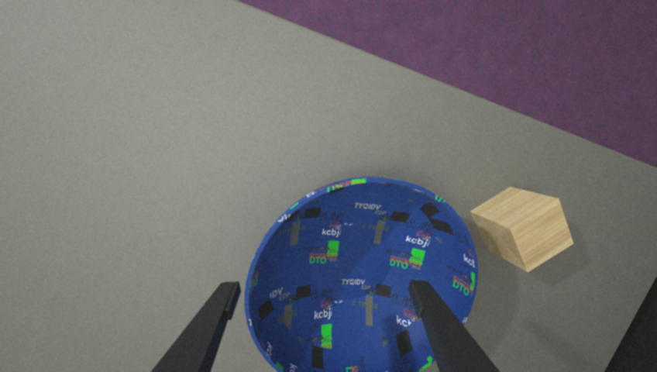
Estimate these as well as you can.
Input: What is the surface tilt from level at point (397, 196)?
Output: 46°
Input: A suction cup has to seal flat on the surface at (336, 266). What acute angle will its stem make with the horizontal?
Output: 90°
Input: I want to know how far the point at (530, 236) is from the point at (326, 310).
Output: 18.6 centimeters
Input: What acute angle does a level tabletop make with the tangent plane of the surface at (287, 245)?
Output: 34°
